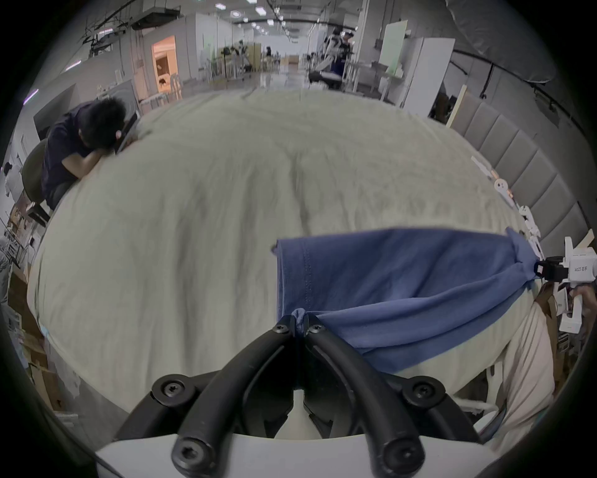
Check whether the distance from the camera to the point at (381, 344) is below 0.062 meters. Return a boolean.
false
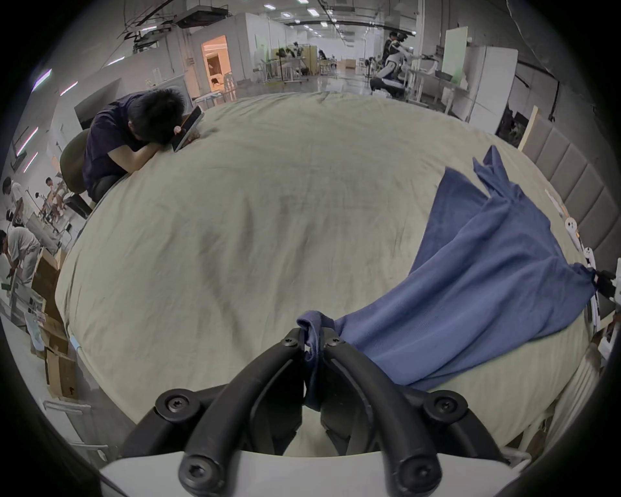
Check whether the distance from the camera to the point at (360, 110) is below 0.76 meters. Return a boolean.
true
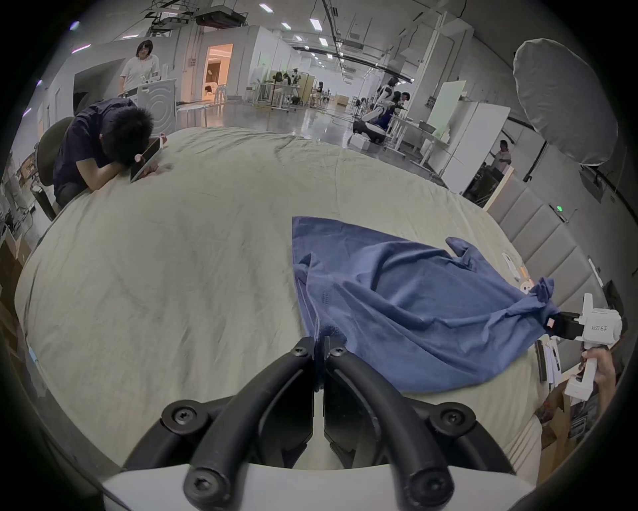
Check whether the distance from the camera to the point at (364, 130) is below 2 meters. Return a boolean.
false
